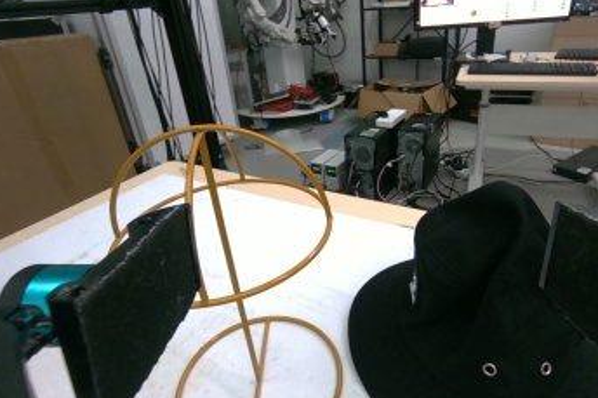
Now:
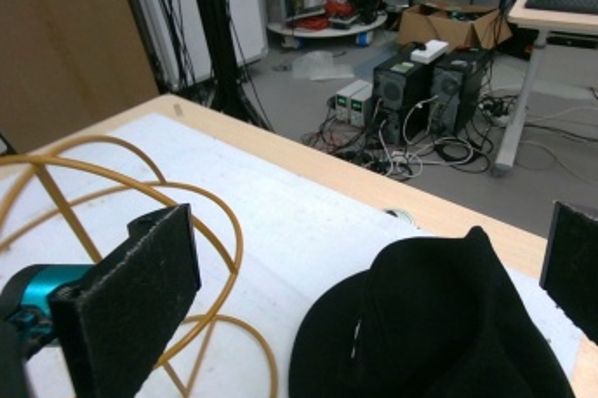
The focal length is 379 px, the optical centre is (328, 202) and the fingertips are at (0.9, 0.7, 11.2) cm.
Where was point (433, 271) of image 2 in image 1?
[472, 214]
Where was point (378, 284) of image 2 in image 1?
[427, 233]
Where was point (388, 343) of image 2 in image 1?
[449, 266]
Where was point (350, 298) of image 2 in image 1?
[396, 273]
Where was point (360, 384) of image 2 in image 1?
[426, 315]
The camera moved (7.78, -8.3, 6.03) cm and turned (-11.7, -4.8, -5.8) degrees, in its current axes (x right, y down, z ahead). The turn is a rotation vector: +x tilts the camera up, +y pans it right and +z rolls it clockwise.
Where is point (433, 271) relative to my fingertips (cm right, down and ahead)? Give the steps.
In image 1: (472, 214)
Lens distortion: small
With the camera's turn undone = (472, 214) rotated by (11.7, 4.8, 5.8) degrees = (513, 152)
Parallax in y = 152 - 271 = -119 px
Pixels from centre = 152 - 202 = -50 px
Depth = (focal length * move down - pixels from centre * move ahead) / parallax = (379 * (-8.3) - (-50) * 6.03) / (-119) = (-3145.7 - (-301.5)) / (-119) = -2844.2 / (-119) = 23.9 cm
Right of the camera = (x - centre x) * depth / focal length = (433 - 328) * 23.9 / 379 = 6.6 cm
Down from the camera = (y - centre y) * depth / focal length = (271 - 202) * 23.9 / 379 = 4.4 cm
From the fingertips = (right, down, depth) - fingertips = (6.6, 4.4, 23.9) - (0.9, 0.7, 11.2) = (5.7, 3.7, 12.7) cm
Is that point where the fingertips would close? no
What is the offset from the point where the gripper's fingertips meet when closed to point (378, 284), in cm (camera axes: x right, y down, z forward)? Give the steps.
In image 1: (427, 233)
Lens distortion: small
With the camera's turn undone = (427, 233) rotated by (11.7, 4.8, 5.8) degrees = (462, 167)
Parallax in y = 167 - 284 = -117 px
Pixels from centre = 167 - 202 = -35 px
Depth = (focal length * move down - pixels from centre * move ahead) / parallax = (379 * (-8.3) - (-35) * 6.03) / (-117) = (-3145.7 - (-211.05)) / (-117) = -2934.65 / (-117) = 25.1 cm
Right of the camera = (x - centre x) * depth / focal length = (378 - 328) * 25.1 / 379 = 3.3 cm
Down from the camera = (y - centre y) * depth / focal length = (284 - 202) * 25.1 / 379 = 5.4 cm
From the fingertips = (right, down, depth) - fingertips = (3.3, 5.4, 25.1) - (0.9, 0.7, 11.2) = (2.4, 4.7, 13.9) cm
Is that point where the fingertips would close? no
